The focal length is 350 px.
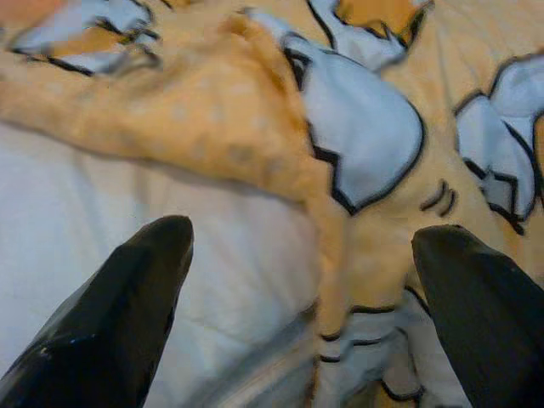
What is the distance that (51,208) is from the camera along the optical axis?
0.754 feet

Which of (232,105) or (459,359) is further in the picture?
(232,105)

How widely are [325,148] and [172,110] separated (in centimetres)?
10.2

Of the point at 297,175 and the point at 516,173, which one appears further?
the point at 516,173

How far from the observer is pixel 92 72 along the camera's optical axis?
9.49 inches

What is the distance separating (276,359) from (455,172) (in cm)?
16.8

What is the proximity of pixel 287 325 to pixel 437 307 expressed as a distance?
0.158 m

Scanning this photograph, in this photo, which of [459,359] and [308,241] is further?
[308,241]

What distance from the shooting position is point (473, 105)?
0.894ft

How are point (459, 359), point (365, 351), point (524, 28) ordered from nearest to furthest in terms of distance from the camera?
1. point (459, 359)
2. point (365, 351)
3. point (524, 28)

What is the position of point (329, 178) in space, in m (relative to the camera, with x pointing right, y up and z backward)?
(0.032, 0.015, -0.202)

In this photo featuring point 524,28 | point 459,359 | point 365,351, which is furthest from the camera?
point 524,28

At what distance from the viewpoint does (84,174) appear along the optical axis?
0.800 ft

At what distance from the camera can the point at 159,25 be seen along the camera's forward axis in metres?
0.348

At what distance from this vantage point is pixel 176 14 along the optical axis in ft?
1.188

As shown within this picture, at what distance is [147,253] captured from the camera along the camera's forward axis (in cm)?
7.5

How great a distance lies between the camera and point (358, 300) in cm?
22.8

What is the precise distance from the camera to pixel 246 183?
23.5 cm

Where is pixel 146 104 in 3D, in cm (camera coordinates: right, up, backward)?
(-8.4, 6.5, -22.4)

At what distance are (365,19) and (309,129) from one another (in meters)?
0.191

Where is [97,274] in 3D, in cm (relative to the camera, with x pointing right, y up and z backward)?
(-3.5, -1.4, -6.8)

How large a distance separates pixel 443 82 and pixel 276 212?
6.89 inches

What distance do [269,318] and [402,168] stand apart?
0.124 m
